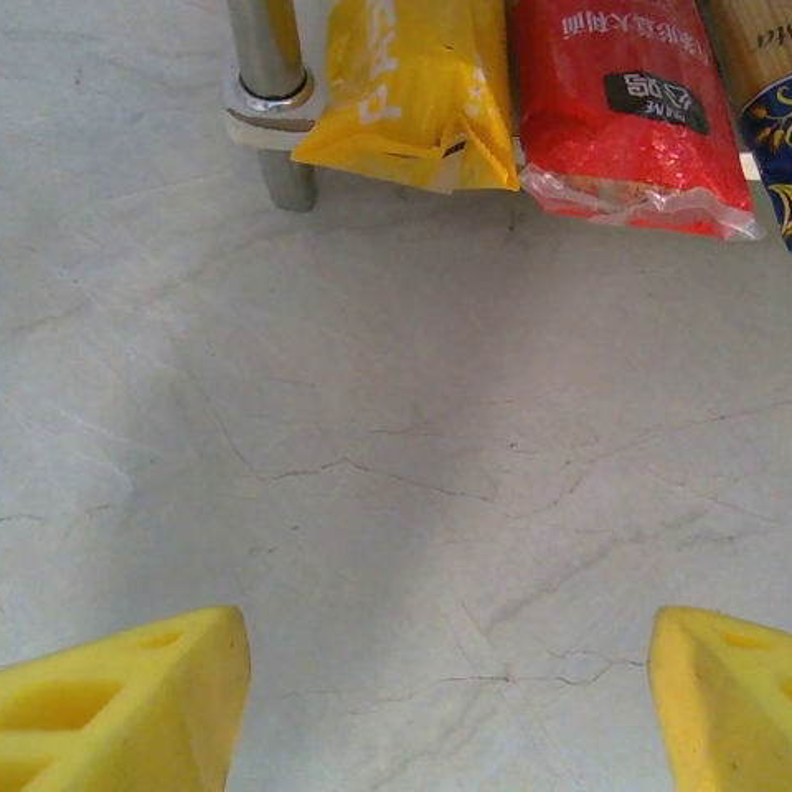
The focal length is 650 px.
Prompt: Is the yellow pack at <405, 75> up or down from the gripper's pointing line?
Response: up

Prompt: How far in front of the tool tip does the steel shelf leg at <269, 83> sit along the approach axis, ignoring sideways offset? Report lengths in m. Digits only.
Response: 0.202

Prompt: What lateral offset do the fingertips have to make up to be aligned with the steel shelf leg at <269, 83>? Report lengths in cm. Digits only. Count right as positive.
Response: -6.6

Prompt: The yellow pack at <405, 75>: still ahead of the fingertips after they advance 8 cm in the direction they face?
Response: yes

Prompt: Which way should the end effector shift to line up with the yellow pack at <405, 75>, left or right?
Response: left

